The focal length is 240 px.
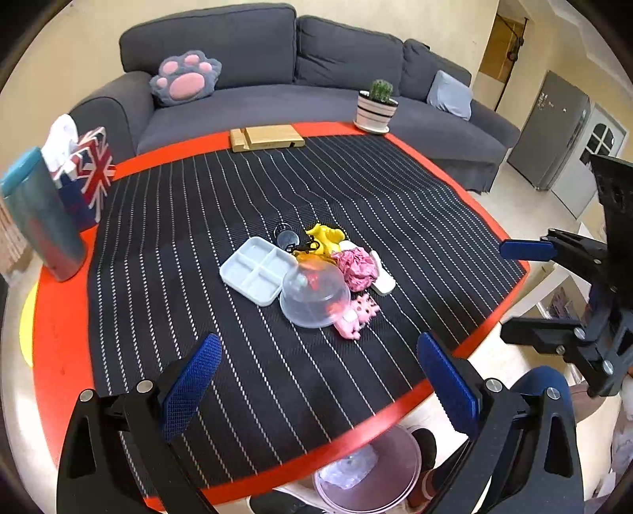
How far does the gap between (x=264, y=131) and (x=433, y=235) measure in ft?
1.124

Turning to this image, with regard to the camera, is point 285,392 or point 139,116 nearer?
point 285,392

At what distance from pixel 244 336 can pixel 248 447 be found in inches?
3.56

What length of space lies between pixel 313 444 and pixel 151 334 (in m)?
0.160

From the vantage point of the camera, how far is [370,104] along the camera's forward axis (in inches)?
17.13

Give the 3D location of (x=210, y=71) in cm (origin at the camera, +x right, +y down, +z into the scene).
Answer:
(-40.8, -74.0, 62.3)

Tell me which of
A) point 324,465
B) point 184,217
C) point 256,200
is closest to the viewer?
point 324,465

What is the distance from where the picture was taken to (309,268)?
0.691ft

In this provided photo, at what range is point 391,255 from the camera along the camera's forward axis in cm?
26.7

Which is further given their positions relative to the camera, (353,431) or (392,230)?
(392,230)

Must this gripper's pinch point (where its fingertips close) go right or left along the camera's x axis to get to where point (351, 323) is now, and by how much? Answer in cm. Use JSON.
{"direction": "right", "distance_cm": 2.7}

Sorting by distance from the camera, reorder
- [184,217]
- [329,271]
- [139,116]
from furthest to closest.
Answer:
[139,116], [184,217], [329,271]

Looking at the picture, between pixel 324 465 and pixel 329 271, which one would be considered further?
pixel 329 271

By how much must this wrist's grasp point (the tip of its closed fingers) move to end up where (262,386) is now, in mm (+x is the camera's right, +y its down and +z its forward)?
(-43, 55, 34)

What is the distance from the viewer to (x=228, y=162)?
13.27 inches

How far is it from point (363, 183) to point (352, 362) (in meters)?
0.263

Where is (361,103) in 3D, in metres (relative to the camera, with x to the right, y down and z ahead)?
(0.095, -0.369, 0.450)

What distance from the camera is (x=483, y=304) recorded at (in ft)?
0.808

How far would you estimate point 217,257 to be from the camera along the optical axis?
226 mm

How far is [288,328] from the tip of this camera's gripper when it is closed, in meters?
0.074

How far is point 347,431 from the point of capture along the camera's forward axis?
5.99 inches

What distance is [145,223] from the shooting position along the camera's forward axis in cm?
24.1

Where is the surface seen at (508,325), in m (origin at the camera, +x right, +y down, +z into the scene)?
(0.102, 0.031, 0.099)

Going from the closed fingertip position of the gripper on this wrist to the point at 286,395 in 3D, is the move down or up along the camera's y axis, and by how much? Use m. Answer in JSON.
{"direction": "down", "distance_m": 0.060}

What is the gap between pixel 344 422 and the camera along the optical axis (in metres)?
0.156

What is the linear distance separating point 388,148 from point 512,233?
1409 millimetres

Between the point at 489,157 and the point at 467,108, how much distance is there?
45.3 centimetres
